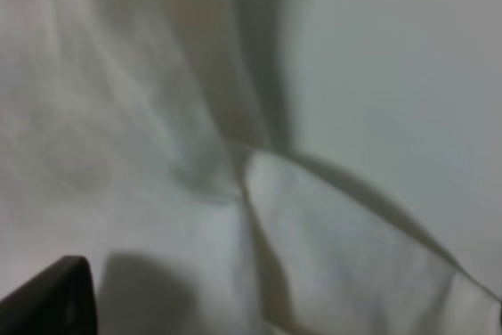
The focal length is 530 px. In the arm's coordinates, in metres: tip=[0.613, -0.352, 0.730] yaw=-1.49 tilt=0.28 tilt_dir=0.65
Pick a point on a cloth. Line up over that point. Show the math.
Cloth: at (254, 265)
Where the gripper would land: (304, 292)
Gap right in the image ≈ -0.010 m
Gap up in the image ≈ 0.007 m
Image right, in the arm's axes = (cos(yaw), sin(yaw)) = (cos(-1.49), sin(-1.49)) = (0.081, -0.997)
Image up, in the arm's axes = (-sin(yaw), cos(yaw)) = (0.997, 0.081)
Move = gap right · image right + gap up · image up = -0.010 · (0.081, -0.997) + 0.007 · (0.997, 0.081) = (0.006, 0.011) m
Goal = tip + move = (0.613, -0.352) + (0.006, 0.011) = (0.619, -0.341) m
Distance to move = √(0.006² + 0.011²) = 0.013 m
Lined up already (within 0.02 m)? 0.013 < 0.02, so yes
